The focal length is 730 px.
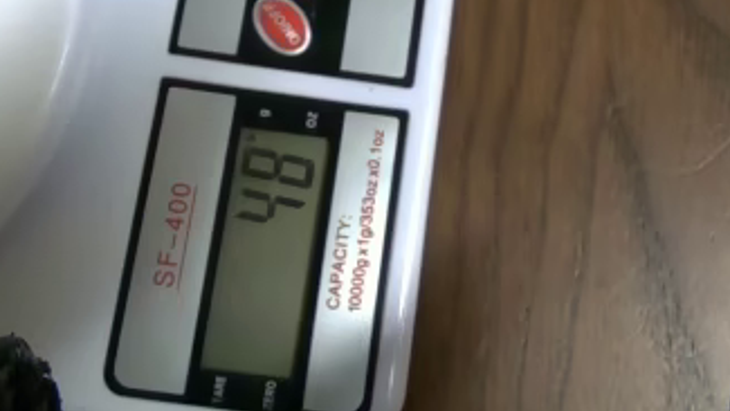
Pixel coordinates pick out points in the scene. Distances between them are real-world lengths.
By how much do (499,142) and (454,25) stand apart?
0.105 ft

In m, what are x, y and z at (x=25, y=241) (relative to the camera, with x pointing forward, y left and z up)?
(0.161, 0.072, -0.007)

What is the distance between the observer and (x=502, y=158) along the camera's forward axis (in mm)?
175

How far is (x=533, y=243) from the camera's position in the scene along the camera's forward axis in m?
0.172

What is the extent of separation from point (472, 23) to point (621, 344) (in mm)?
84

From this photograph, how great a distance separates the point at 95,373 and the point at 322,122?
71 mm

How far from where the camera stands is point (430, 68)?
16.5 cm

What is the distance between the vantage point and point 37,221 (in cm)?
16.1

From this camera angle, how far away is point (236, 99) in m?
0.163

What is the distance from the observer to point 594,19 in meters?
0.176

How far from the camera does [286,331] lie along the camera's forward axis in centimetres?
15.9

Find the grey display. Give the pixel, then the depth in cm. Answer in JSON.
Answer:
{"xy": [263, 243], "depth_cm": 16.0}

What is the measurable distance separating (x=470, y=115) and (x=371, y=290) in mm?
50

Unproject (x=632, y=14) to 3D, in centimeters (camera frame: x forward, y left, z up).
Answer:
(17.5, -6.7, 4.7)

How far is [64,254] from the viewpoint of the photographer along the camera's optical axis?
0.160 meters
